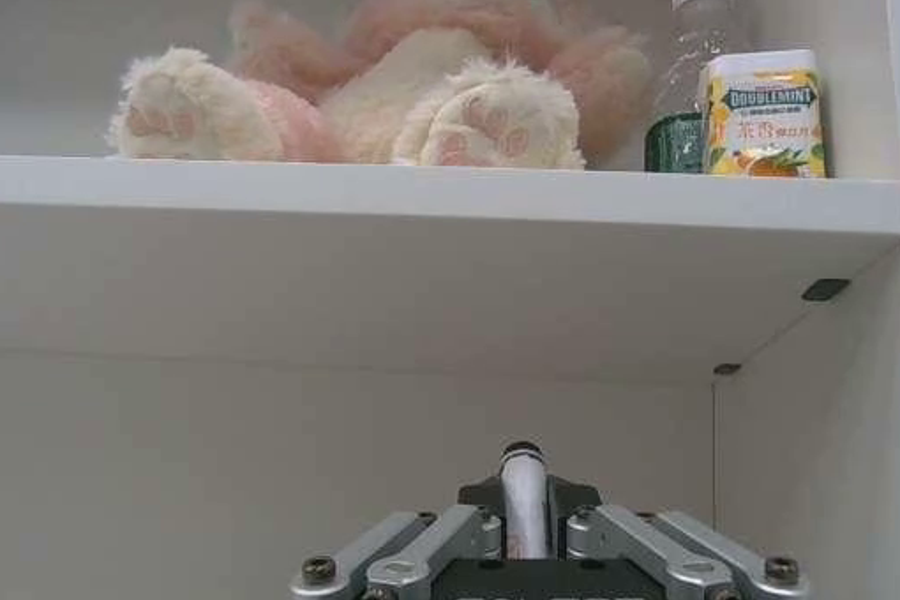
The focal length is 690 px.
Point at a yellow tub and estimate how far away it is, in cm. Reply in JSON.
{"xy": [763, 113], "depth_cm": 26.7}
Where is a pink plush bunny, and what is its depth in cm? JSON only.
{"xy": [397, 60], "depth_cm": 37.3}
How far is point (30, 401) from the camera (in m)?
0.46
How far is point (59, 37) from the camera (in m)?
0.53
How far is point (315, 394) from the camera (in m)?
0.45
